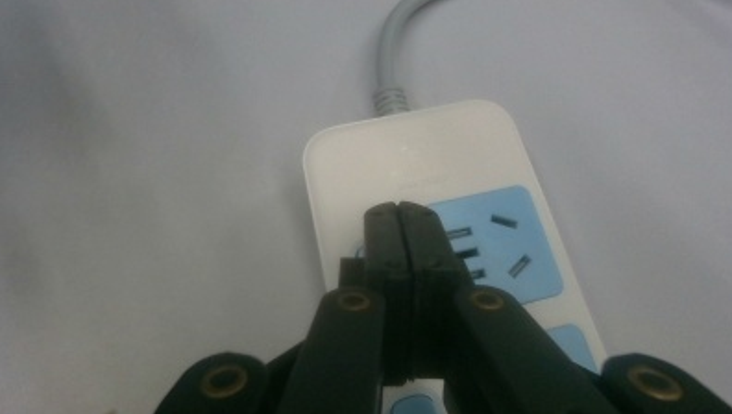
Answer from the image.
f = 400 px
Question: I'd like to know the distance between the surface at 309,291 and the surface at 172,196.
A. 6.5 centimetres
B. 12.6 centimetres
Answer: A

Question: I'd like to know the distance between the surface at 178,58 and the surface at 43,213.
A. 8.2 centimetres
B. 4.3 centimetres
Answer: A

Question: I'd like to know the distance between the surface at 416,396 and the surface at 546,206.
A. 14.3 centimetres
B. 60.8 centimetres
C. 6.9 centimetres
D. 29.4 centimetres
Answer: C

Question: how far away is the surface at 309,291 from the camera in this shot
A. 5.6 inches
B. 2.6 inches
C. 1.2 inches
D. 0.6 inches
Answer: A

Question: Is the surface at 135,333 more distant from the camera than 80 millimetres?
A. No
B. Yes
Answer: B

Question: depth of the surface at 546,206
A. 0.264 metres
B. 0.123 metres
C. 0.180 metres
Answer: B

